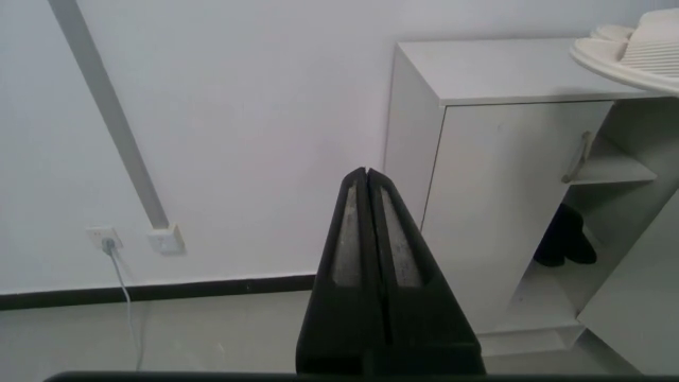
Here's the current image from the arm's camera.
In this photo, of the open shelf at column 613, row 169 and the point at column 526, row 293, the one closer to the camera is the open shelf at column 613, row 169.
